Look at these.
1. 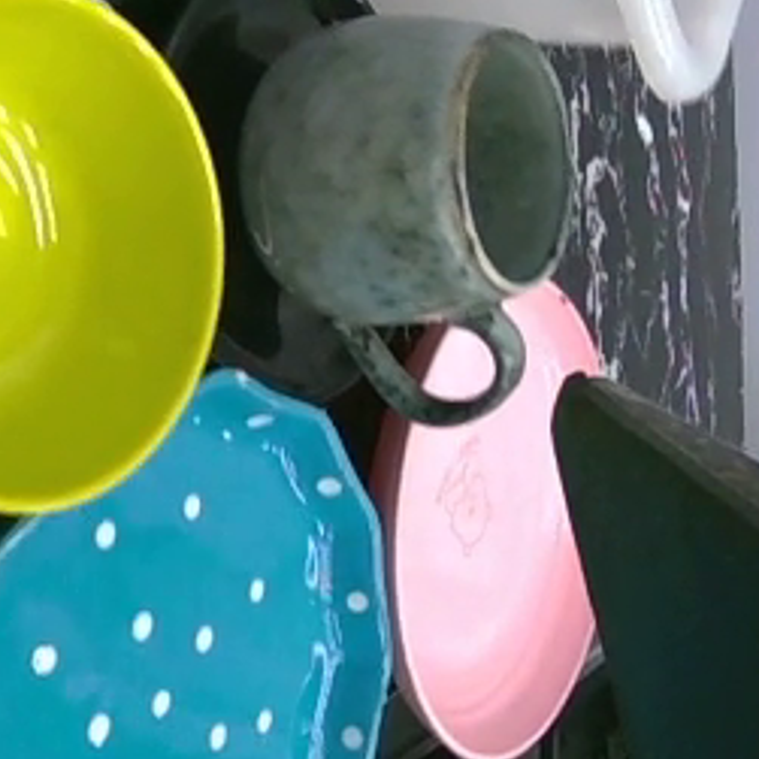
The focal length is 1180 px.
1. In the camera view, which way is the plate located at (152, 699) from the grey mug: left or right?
left
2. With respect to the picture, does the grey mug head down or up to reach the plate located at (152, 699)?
down
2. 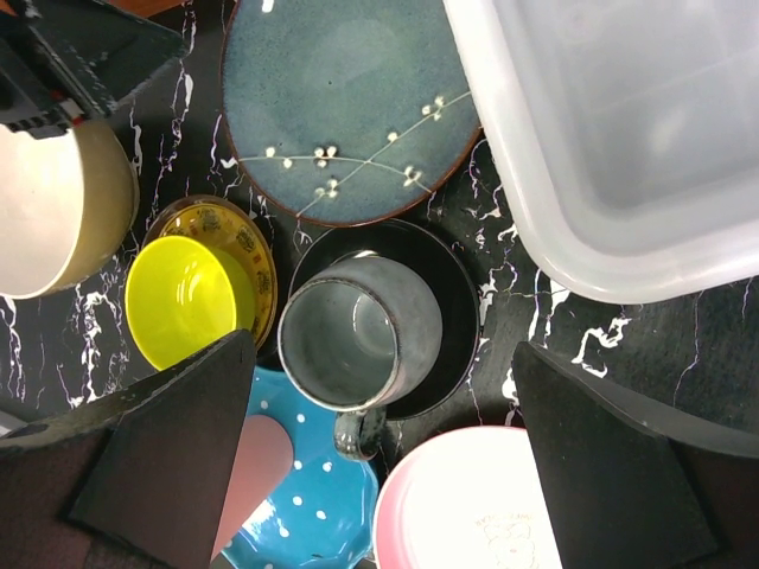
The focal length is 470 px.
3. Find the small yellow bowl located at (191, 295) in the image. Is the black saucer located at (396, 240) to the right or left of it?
right
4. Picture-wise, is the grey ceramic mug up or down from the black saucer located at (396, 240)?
down
